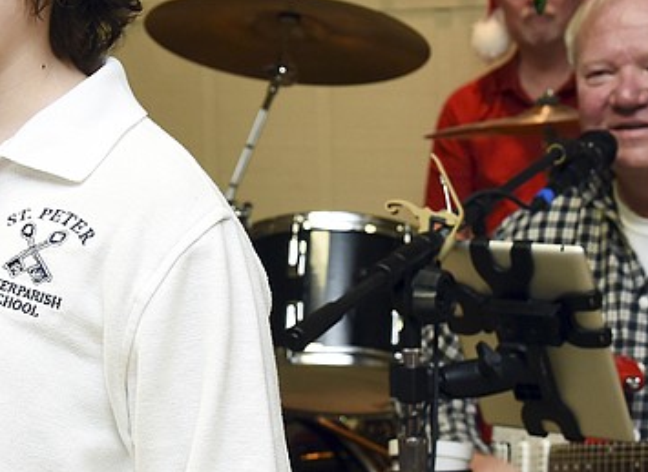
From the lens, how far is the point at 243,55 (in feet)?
11.7

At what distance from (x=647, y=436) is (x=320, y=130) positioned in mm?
2308

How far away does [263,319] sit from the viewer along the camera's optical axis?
115cm

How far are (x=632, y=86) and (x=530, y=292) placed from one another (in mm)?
630

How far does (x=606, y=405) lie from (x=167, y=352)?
1292mm

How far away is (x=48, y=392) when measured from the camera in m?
1.09

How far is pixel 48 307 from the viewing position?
110 cm

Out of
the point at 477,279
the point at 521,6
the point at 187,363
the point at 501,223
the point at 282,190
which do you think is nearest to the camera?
the point at 187,363

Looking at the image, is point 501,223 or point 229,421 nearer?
point 229,421

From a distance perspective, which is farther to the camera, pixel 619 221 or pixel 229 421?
pixel 619 221

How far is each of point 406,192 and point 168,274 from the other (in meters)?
3.56

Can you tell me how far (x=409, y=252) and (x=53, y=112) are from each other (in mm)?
1007

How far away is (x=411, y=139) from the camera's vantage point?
15.1ft

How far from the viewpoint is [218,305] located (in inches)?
43.0

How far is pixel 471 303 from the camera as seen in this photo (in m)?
2.17

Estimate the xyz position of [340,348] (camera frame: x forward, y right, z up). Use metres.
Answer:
(2.90, 0.03, -0.20)

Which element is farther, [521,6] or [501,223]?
[521,6]

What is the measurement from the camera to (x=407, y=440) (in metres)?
2.12

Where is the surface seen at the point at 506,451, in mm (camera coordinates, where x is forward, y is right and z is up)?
(2658, 303, -357)

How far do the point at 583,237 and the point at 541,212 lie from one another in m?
0.12

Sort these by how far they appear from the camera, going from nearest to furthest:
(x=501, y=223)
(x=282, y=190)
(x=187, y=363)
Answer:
(x=187, y=363) → (x=501, y=223) → (x=282, y=190)

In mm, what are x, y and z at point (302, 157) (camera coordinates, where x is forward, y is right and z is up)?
(4724, -65, 232)

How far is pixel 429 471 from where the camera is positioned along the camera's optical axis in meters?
2.15
